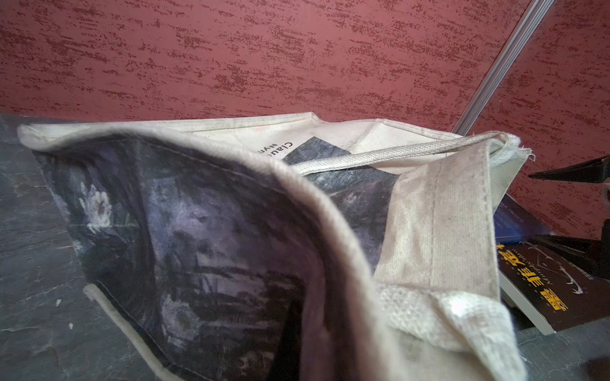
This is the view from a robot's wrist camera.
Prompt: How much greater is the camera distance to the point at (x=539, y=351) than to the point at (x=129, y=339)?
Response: roughly 79 mm

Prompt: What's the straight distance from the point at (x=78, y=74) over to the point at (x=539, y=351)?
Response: roughly 837 mm

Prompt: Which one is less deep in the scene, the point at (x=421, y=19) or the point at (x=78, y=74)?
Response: the point at (x=78, y=74)

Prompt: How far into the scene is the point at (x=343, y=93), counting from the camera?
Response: roughly 569 mm

